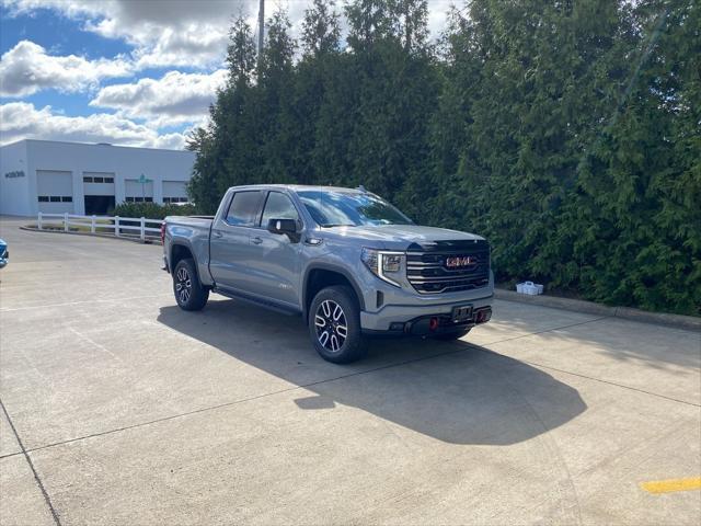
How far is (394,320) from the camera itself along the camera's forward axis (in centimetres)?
556

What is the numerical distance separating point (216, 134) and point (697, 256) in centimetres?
1494

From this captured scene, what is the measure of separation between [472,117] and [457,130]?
56 centimetres

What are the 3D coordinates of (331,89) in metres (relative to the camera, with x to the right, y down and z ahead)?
(-0.49, -4.41, 14.47)

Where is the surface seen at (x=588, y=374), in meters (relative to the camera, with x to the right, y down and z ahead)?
(2.47, 1.15, 5.90)

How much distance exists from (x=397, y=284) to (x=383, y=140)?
7.92 metres

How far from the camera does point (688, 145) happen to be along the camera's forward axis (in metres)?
8.21

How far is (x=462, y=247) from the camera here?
599 centimetres

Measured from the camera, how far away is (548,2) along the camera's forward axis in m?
10.1

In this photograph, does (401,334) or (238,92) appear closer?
(401,334)

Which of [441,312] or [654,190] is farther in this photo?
[654,190]

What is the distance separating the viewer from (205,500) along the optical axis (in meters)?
3.39

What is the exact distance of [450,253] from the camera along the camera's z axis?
19.2 ft

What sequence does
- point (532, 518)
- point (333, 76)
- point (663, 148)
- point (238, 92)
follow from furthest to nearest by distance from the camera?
point (238, 92) > point (333, 76) > point (663, 148) > point (532, 518)

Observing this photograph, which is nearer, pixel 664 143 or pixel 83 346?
pixel 83 346

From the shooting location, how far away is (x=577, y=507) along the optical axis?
336 cm

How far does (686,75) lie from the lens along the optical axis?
8422 millimetres

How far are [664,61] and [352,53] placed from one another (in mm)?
7580

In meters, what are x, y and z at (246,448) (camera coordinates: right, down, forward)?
(-0.74, 1.32, 4.05)

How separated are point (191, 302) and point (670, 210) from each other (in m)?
7.19

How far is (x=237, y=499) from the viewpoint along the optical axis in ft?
11.1

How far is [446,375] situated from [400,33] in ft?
32.8

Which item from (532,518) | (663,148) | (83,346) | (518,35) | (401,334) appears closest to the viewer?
(532,518)
